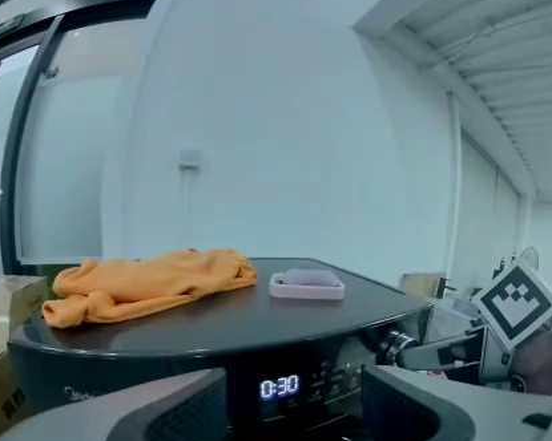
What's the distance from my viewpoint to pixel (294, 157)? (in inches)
I'd say 39.3 in.
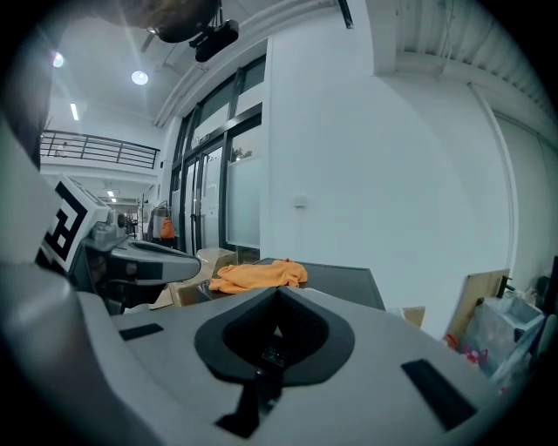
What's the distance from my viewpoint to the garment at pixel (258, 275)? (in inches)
I'd say 18.1 in.
